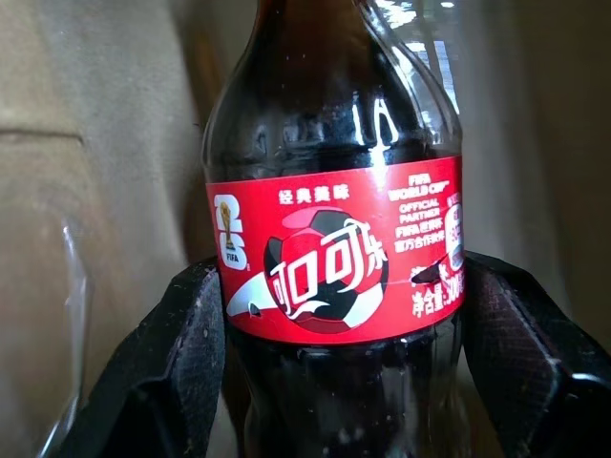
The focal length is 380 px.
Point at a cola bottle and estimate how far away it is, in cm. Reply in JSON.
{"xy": [331, 138], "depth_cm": 6.9}
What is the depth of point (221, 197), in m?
0.078
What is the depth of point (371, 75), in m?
0.072
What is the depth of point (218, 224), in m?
0.081
